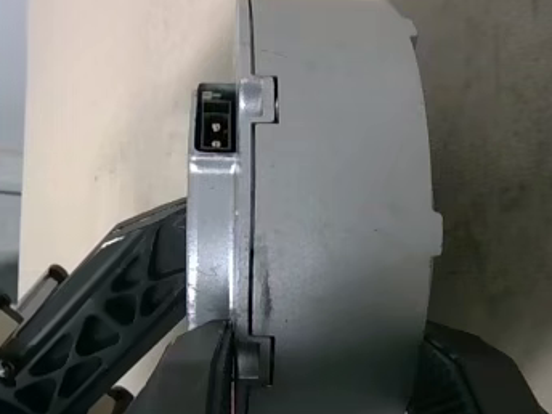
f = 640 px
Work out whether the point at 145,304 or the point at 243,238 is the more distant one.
the point at 145,304
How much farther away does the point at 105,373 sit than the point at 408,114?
6.2 cm
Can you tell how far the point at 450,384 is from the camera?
7.4 cm
